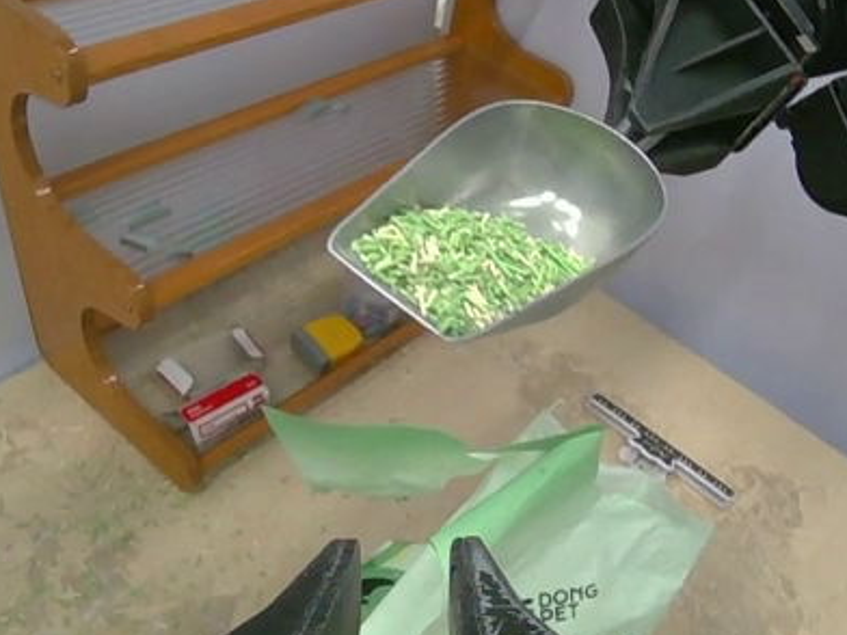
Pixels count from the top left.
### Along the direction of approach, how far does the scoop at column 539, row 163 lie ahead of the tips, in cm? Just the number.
21.1

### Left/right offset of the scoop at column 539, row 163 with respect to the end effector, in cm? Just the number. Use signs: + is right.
4.4

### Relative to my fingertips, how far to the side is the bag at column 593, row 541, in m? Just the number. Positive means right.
0.073

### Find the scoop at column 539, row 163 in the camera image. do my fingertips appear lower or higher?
lower

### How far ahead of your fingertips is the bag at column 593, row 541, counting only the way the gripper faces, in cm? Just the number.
13.3

